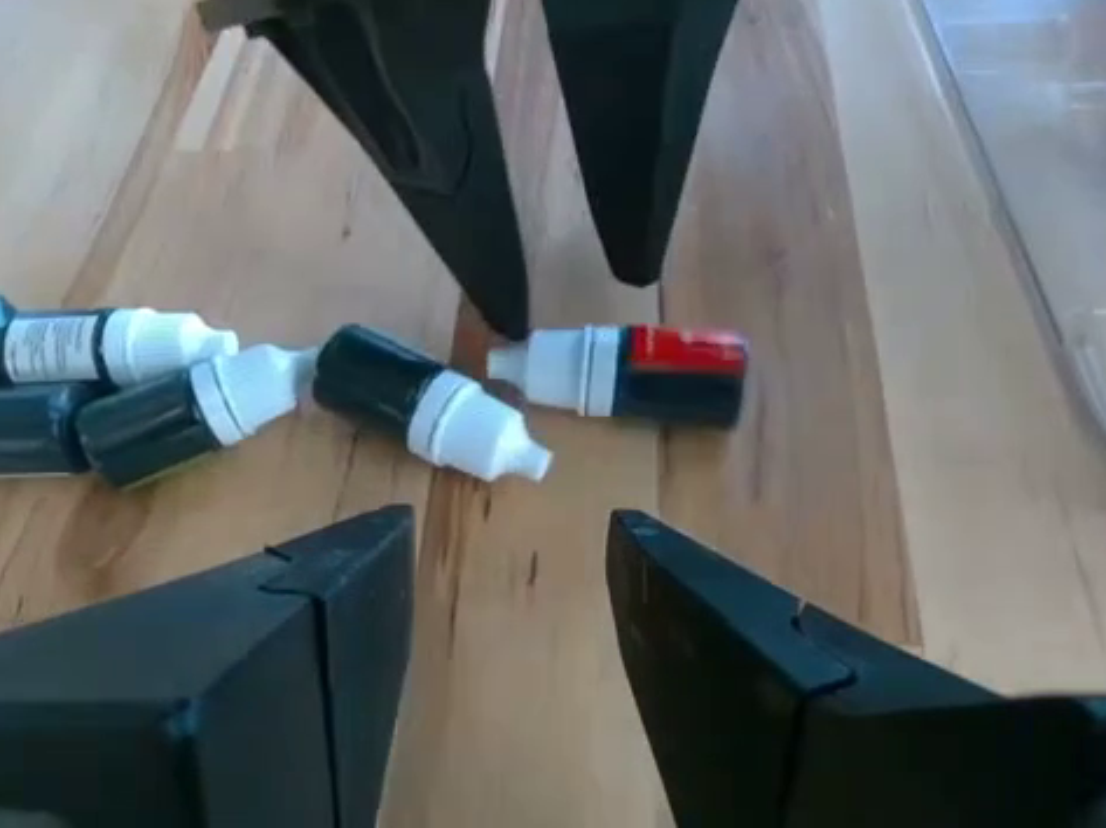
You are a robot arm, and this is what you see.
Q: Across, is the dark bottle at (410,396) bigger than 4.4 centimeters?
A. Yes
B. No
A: B.
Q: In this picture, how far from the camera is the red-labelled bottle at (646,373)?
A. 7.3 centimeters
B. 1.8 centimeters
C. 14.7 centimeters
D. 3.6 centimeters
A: C.
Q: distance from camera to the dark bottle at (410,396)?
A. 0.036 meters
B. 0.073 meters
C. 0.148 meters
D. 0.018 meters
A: C.
